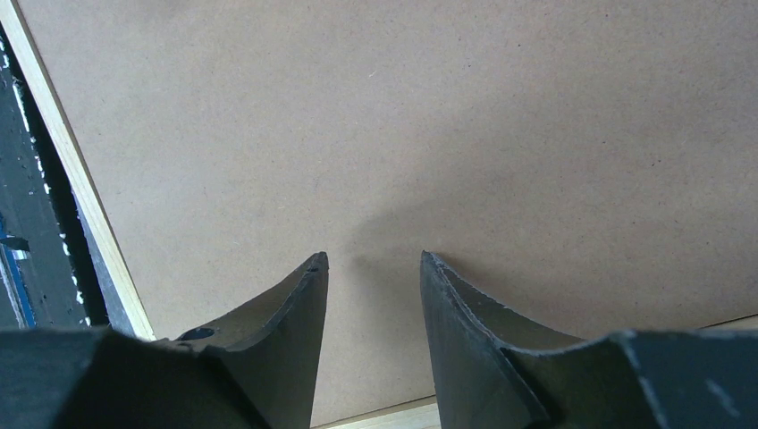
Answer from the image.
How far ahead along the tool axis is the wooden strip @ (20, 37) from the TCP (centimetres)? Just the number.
13.9

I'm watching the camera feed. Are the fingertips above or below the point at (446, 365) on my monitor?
above

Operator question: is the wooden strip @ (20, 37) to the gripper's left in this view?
yep

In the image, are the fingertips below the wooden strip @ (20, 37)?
yep

